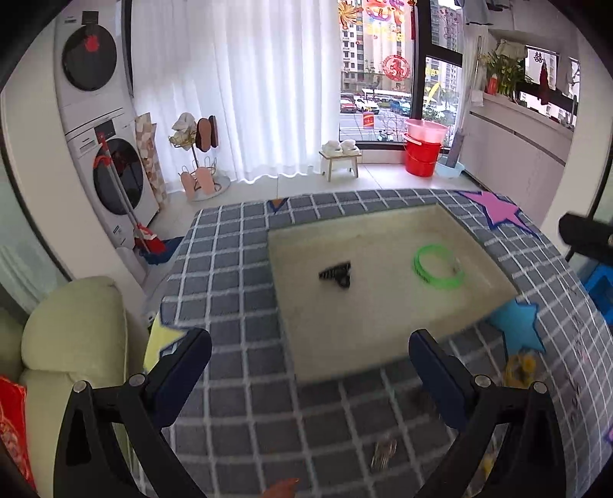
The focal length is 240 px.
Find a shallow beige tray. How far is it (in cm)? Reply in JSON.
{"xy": [339, 331], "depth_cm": 23.4}
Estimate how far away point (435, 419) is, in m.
0.159
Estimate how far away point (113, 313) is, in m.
0.360
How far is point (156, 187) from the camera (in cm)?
146.7
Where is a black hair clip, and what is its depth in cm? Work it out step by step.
Pixel: (339, 272)
Edge pixels: (318, 273), (349, 275)
Span in pixels = √((349 - 318)² + (275 - 273)²) = 31 px
True span ≈ 3.6 cm
Depth = focal length · true span / span in pixels = 240 · 3.6 / 31 = 27.9 cm
